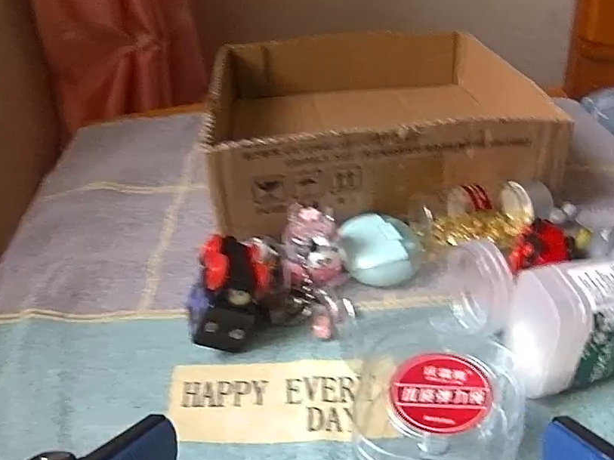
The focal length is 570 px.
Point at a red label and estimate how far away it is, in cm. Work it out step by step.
Position in the image: (440, 392)
Opposite edges: (389, 394), (492, 394)
Apparent size = 492 − 389 = 103 px
Real size ≈ 4.4 cm
Distance from the camera = focal length × real size / apparent size = 570 × 4.4 / 103 = 24.3 cm
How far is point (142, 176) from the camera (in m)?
0.445
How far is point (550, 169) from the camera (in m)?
0.376
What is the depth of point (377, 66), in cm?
54.8
